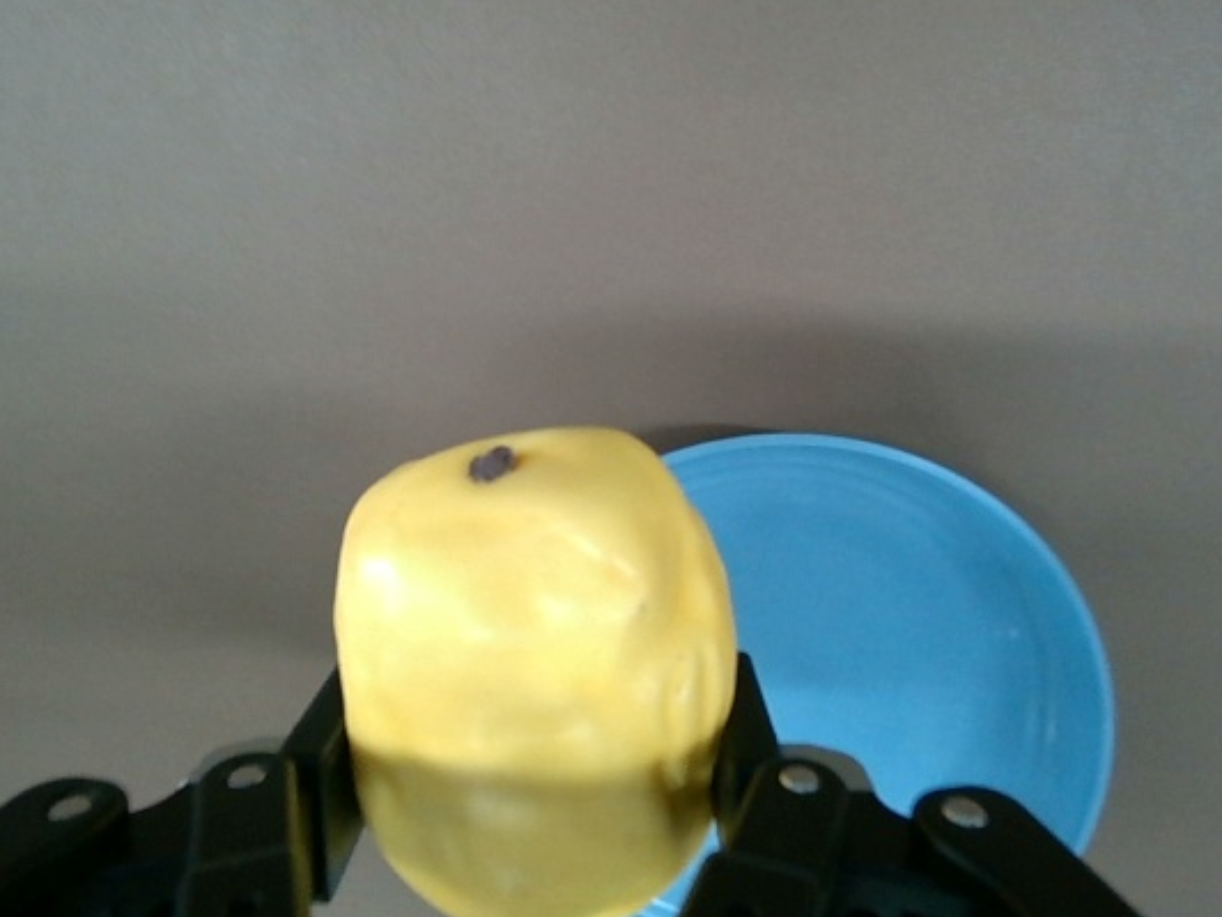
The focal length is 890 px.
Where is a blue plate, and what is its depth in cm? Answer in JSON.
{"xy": [919, 637], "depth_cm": 27.5}
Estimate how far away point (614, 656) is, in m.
0.115
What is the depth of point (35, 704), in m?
0.289
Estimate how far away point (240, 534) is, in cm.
27.8
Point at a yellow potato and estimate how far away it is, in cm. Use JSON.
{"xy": [538, 614], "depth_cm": 11.2}
